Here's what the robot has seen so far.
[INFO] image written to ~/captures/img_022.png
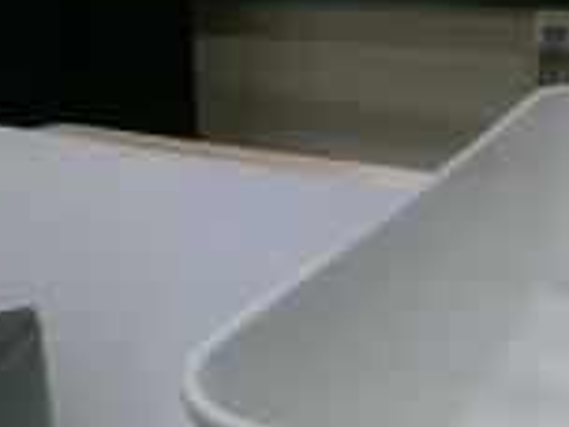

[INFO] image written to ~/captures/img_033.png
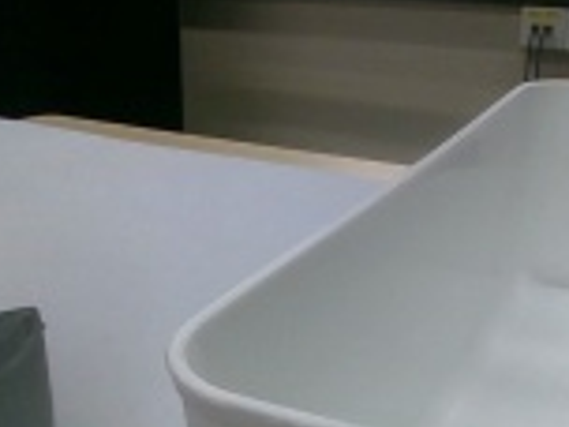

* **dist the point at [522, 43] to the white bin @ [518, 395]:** 1348 millimetres
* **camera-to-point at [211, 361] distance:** 155 millimetres
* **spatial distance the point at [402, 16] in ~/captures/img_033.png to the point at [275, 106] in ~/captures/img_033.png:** 377 millimetres
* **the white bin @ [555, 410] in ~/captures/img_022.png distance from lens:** 277 millimetres
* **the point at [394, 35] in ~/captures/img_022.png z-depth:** 1677 millimetres
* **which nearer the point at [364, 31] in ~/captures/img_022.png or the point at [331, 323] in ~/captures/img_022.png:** the point at [331, 323] in ~/captures/img_022.png
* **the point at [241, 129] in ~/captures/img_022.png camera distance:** 1960 millimetres
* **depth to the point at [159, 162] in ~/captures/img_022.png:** 600 millimetres
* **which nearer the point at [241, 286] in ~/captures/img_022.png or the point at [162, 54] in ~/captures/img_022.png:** the point at [241, 286] in ~/captures/img_022.png
